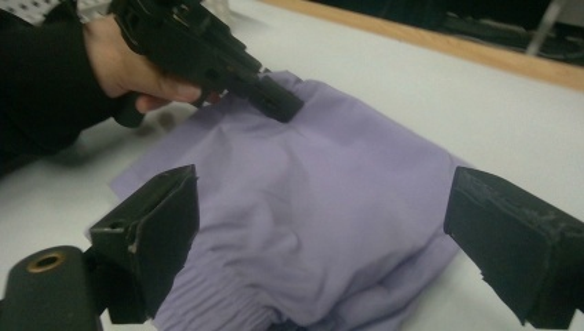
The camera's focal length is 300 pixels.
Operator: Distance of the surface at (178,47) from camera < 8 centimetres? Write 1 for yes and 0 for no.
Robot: 0
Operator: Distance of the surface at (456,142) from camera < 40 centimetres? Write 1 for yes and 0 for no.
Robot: 1
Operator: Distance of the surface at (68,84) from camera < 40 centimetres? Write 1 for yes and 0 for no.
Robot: 1
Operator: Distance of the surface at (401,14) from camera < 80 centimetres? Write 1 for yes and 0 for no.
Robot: 0
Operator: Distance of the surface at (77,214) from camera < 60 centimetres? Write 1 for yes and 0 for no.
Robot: 1
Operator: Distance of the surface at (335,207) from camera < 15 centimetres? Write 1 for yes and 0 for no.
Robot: 0
